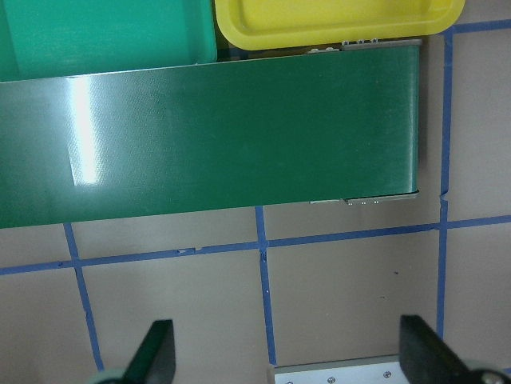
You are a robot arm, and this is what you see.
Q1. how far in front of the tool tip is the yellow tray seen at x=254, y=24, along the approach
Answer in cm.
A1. 28 cm

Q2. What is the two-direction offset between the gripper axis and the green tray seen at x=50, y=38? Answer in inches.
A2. left by 10 in; up by 8 in

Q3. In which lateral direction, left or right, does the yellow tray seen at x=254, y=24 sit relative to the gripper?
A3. left

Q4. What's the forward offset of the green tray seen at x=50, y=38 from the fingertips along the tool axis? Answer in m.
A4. 0.28 m

